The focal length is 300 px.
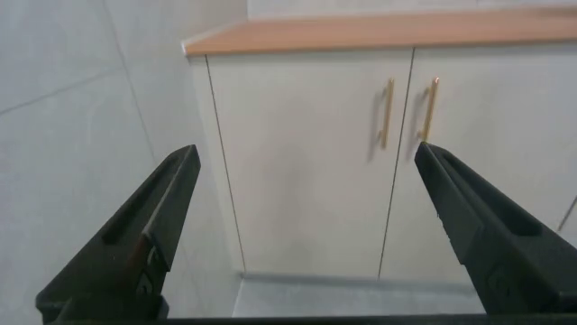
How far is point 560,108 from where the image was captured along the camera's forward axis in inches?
22.91

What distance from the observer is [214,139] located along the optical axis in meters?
0.678

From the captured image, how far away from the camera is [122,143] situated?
419 millimetres

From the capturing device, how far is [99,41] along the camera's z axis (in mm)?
382

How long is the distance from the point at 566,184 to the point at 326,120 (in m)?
0.586

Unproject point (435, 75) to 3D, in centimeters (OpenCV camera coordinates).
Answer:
(28.6, -17.3, 56.3)

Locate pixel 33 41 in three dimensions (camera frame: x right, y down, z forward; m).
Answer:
(-0.262, -0.127, 0.299)

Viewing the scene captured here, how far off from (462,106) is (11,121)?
703 millimetres

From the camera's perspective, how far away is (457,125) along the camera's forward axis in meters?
0.613

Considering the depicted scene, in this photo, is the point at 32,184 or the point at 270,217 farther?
the point at 270,217

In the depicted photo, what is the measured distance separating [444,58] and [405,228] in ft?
1.417

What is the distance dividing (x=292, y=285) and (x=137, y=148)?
72.8cm

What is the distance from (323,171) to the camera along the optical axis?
0.694m

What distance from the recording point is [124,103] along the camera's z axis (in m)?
0.426

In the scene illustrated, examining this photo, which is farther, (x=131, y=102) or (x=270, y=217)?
(x=270, y=217)

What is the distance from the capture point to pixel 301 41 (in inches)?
21.72

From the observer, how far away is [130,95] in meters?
0.438

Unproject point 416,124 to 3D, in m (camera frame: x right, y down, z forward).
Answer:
(0.275, -0.087, 0.618)

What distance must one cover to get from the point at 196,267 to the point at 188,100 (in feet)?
1.229

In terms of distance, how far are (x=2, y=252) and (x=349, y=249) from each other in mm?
723

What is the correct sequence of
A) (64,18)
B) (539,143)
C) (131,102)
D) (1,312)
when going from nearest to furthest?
(1,312), (64,18), (131,102), (539,143)

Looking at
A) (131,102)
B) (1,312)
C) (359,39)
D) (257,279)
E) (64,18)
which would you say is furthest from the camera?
(257,279)
